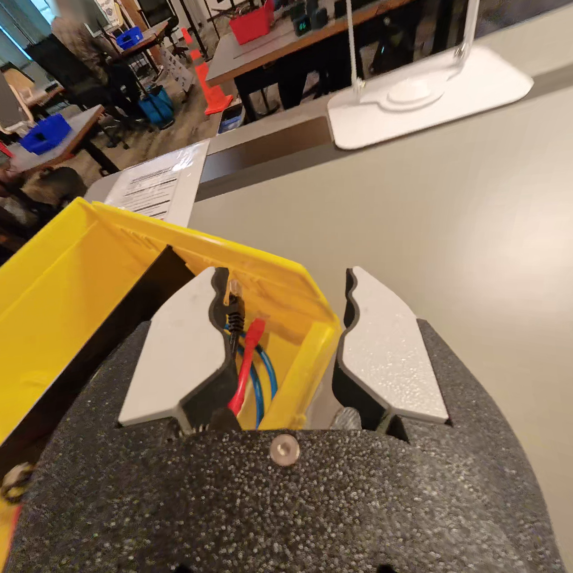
The laminated sheet located at (158, 189) is at a depth of 0.433 m.
Relative to the camera, the yellow bin located at (77, 279) sits at a depth of 0.259 m.
Of the black switch located at (130, 307) and pixel (297, 73), the one farther from the camera is pixel (297, 73).
